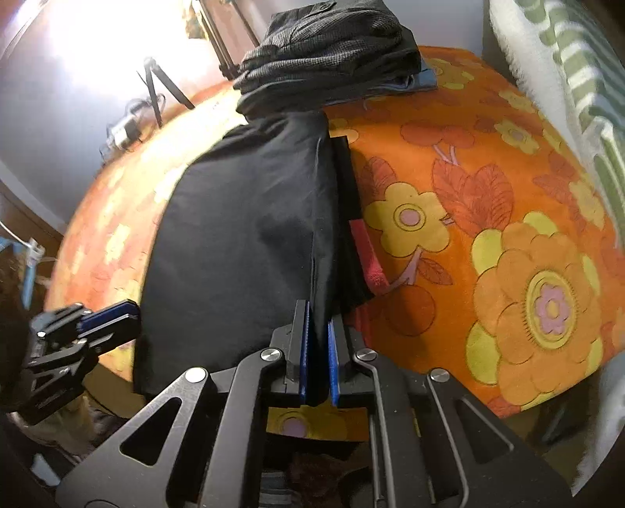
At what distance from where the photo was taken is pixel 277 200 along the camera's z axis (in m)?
0.17

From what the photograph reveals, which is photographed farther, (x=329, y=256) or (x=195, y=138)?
(x=195, y=138)

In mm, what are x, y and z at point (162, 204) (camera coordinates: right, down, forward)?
(-206, -59, 283)

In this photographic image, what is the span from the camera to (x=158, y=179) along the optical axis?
12.80 inches

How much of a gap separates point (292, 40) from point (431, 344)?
0.34 meters

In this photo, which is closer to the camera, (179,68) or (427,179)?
(427,179)

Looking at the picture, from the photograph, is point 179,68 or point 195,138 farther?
point 179,68

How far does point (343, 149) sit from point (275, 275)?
0.416ft

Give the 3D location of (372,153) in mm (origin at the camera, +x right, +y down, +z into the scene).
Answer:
(60, -94, 224)

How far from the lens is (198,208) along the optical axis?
7.79 inches

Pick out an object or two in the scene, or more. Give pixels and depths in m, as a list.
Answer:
- pants (242, 235): 0.168 m
- red strip (368, 254): 0.140 m

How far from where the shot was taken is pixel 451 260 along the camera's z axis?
156 mm

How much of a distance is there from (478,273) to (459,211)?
0.06 meters

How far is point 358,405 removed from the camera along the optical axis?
0.210ft

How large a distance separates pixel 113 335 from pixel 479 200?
1.001ft

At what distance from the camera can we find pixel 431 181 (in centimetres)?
19.2

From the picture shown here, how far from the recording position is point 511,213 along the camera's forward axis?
15.7 centimetres

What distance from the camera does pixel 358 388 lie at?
64 millimetres
